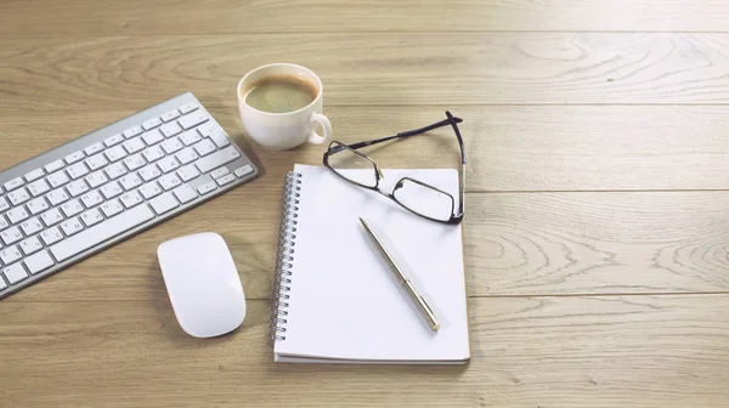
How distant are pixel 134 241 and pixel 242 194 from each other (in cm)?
14

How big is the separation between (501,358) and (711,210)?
1.13ft

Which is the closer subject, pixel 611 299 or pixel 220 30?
pixel 611 299

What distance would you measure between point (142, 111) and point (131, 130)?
0.04 metres

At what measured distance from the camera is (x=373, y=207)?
88 centimetres

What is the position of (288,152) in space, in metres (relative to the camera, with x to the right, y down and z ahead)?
(-0.10, -0.07, 0.95)

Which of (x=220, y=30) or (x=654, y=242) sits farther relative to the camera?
(x=220, y=30)

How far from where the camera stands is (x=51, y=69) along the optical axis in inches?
40.8

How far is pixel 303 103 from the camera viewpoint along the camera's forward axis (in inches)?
36.7

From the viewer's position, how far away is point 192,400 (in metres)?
0.73

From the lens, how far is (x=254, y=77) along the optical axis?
0.94m

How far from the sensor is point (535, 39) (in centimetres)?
111

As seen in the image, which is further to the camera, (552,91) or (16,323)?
(552,91)

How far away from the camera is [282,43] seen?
3.58 ft

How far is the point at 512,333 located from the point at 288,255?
0.84 feet

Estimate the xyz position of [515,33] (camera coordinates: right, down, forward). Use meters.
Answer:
(0.23, -0.25, 1.12)

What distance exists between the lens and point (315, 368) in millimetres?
755

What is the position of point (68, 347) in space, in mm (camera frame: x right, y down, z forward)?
(-301, 147, 764)

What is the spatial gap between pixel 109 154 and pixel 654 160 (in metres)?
0.68

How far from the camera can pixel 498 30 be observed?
1123 mm

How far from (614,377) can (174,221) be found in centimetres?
51
